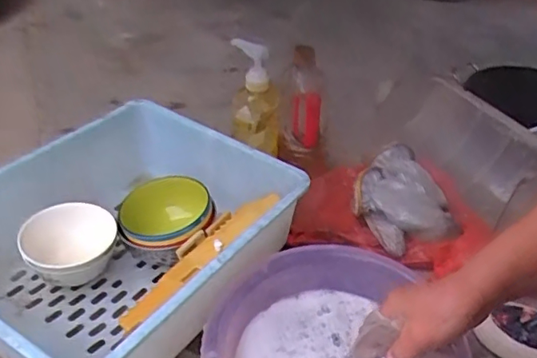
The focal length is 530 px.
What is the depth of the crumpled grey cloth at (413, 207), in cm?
88.6
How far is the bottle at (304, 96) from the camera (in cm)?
85.5
